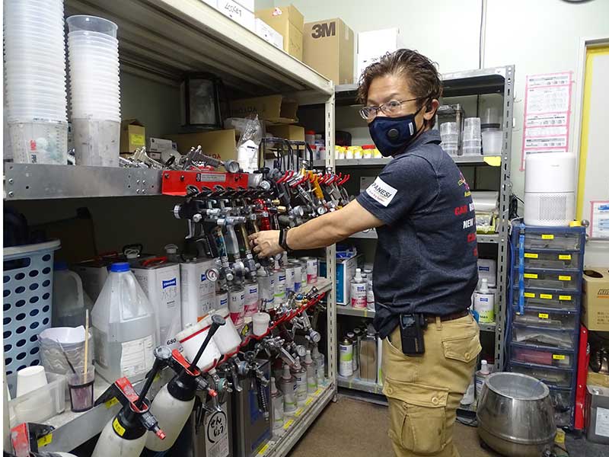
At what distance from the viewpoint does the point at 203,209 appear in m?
1.22

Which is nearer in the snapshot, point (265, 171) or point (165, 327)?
point (165, 327)

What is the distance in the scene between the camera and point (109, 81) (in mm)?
968

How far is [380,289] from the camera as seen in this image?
1.39 m

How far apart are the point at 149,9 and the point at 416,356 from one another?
1.31 meters

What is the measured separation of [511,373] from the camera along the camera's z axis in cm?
211

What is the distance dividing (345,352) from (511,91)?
1.68 m

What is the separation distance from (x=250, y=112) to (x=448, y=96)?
1.24 meters

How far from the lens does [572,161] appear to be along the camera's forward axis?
2.02 m

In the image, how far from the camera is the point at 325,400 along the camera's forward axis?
2.36m

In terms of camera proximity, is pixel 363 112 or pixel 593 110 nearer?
pixel 363 112

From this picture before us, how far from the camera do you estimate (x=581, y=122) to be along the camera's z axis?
234cm

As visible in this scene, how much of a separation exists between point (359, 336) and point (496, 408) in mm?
876

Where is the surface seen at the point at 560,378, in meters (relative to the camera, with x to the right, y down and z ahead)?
(1.30, 0.76, 2.13)

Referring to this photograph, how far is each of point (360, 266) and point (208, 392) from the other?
1.65m

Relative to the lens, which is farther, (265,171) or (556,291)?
(556,291)

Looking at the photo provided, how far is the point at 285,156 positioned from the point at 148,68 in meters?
0.73

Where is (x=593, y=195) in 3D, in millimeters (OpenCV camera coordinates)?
(1634, -187, 2369)

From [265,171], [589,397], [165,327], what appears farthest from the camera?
[589,397]

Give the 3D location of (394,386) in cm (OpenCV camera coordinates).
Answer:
(29, 51, 136)

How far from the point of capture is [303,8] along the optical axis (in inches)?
114

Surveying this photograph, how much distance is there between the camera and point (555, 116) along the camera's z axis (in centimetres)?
235

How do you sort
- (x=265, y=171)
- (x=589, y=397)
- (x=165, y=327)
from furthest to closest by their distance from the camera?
(x=589, y=397) → (x=265, y=171) → (x=165, y=327)
